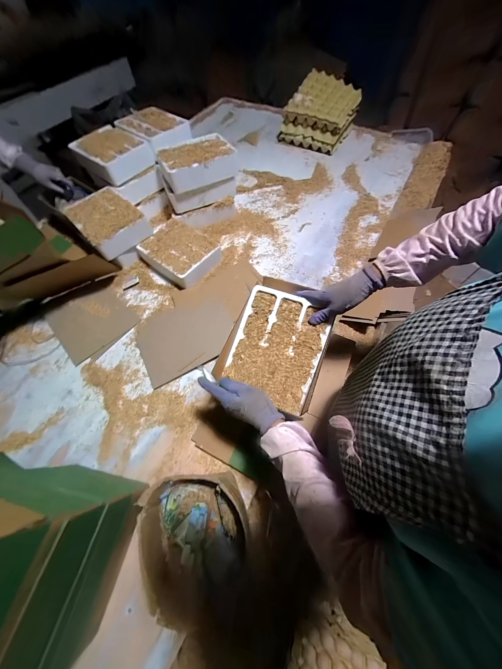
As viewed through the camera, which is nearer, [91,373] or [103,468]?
[103,468]

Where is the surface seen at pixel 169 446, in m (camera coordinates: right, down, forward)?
(-0.200, 0.274, 0.558)

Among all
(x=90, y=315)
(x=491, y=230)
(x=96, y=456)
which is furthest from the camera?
(x=90, y=315)

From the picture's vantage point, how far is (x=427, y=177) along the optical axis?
1016 mm

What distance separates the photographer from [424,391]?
0.216 m

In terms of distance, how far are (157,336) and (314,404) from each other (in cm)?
49.0

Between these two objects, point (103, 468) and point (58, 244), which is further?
point (58, 244)

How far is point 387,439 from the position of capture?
8.87 inches

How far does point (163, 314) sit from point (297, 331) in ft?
1.479

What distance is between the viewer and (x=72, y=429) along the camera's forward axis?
58.1cm

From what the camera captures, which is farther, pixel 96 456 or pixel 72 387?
pixel 72 387

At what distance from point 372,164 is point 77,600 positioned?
1689mm

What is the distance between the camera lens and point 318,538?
278mm

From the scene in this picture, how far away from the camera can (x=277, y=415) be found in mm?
375

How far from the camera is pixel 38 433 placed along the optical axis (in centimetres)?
57.7

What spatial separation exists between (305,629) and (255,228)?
135.1 cm

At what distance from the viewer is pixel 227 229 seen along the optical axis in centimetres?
88.2

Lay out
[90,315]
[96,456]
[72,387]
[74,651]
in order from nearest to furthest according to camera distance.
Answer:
1. [74,651]
2. [96,456]
3. [72,387]
4. [90,315]

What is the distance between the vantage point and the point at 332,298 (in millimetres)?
433

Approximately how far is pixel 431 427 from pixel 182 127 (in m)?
1.101

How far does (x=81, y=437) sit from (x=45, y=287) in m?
0.468

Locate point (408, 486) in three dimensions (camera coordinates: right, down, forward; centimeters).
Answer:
(13.6, 13.2, 19.8)

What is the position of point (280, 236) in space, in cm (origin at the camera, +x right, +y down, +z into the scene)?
(11.1, -37.3, 86.7)
